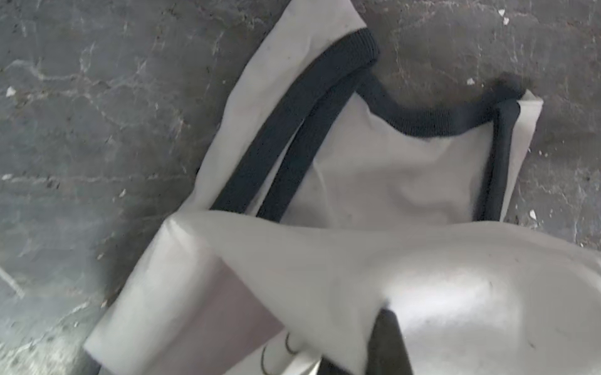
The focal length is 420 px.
[request] I want to know how far point (564, 52) is from point (553, 75). In centimetres, please. Format: JSON
[reply] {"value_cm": 2.1}
[request] i need the depth for point (309, 17)
In centimetres, please. Format: JSON
[reply] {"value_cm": 22.2}
[request] Who is nearer to the camera, point (239, 43) or point (553, 75)? Format: JSON
[reply] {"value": "point (239, 43)"}
[request] Compute the depth of point (188, 171) in camera coordinates. In centimetres, please. Format: JSON
[reply] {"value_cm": 22.3}
[request] Camera-to-point (564, 52) range? In centimetres, please. Format: JSON
[reply] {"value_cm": 30.1}
